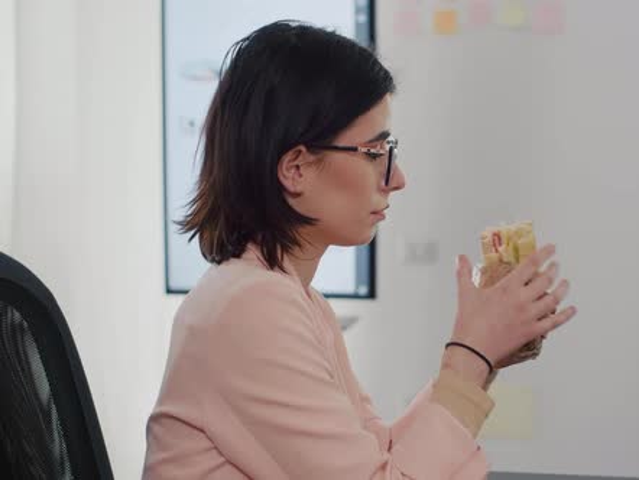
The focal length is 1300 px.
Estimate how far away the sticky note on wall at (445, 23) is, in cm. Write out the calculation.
Endpoints: (445, 8), (445, 34)
Real span ≈ 5.6 cm
Span in pixels = 34 - 8 = 26 px
Distance = focal length × real span / span in pixels = 1300 × 5.6 / 26 = 280.0 cm
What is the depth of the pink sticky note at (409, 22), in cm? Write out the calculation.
Endpoints: (407, 9), (407, 35)
Real span ≈ 5.8 cm
Span in pixels = 35 - 9 = 26 px
Distance = focal length × real span / span in pixels = 1300 × 5.8 / 26 = 290.0 cm
